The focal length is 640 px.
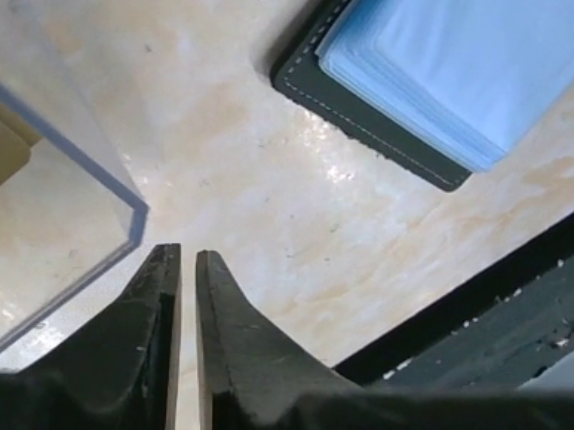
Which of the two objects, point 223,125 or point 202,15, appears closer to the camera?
point 202,15

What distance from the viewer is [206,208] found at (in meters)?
0.19

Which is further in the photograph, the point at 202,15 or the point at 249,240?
the point at 249,240

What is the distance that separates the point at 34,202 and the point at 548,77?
15.7cm

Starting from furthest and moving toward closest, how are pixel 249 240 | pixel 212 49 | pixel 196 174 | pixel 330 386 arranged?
pixel 249 240
pixel 196 174
pixel 212 49
pixel 330 386

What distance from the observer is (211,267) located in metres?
0.13

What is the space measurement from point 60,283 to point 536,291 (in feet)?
0.83

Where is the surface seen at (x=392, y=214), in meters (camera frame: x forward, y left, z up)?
(0.240, -0.037, 0.001)

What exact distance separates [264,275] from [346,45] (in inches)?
3.69

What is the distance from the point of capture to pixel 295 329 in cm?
9.8

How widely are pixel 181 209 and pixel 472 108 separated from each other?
91 millimetres

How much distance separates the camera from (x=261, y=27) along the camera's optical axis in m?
0.15

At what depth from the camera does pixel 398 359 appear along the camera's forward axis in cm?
33.1

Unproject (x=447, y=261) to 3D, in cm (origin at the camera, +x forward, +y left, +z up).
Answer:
(28.4, -6.6, -1.9)

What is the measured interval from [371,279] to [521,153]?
73 millimetres

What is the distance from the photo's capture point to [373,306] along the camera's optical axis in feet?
0.92

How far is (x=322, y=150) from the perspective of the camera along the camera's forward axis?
197 millimetres

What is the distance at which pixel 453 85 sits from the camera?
187 millimetres

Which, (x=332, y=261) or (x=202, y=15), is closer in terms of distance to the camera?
(x=202, y=15)

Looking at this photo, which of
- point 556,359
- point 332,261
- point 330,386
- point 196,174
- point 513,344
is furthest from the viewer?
point 556,359

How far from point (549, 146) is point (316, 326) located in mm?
114

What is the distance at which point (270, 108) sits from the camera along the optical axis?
17.4cm

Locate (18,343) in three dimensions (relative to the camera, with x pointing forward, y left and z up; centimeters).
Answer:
(18.6, 8.1, -3.9)
